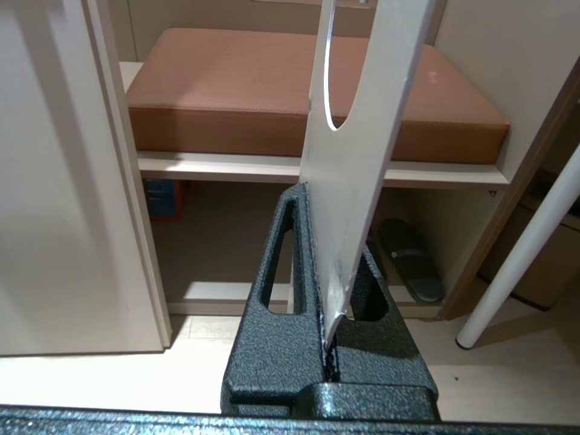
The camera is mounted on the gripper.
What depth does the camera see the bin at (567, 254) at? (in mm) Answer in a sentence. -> The depth is 942 mm.
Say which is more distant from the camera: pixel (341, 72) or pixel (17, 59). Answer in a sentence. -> Pixel (341, 72) is deeper.
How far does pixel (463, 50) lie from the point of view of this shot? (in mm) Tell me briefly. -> Depth: 897 mm.
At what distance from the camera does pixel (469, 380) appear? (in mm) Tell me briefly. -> Depth: 888 mm.
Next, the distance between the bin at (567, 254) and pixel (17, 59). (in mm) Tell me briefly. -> Roughly 1123 mm.
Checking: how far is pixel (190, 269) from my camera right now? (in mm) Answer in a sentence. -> The camera is 979 mm from pixel (190, 269).
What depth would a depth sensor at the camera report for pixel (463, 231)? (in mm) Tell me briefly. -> 876 mm from the camera.
